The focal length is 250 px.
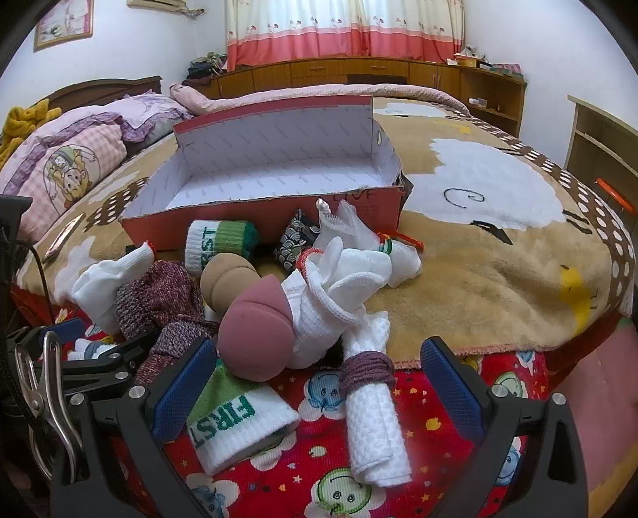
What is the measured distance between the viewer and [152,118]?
2.697 ft

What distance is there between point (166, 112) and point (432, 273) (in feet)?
4.400

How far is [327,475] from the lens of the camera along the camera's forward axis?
3.39 inches

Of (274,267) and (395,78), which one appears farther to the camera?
(395,78)

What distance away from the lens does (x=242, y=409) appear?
101 mm

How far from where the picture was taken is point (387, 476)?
68 mm

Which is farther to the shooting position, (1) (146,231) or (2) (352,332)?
(1) (146,231)

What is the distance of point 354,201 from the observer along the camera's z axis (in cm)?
17.8

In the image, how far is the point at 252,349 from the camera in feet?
0.345

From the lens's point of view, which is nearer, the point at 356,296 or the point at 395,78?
the point at 356,296

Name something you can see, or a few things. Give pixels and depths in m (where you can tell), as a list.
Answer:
- bed (481, 254): 0.176 m
- purple band (367, 373)

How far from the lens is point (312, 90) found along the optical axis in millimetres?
1069

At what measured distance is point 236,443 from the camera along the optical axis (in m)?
0.089

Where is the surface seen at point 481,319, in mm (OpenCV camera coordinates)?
(113, 41, 143)

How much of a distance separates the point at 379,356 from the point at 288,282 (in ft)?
0.218

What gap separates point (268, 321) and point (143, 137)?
118.6 centimetres

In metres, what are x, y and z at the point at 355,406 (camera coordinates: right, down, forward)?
(0.017, 0.067, 0.098)

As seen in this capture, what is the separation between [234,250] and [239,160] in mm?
207
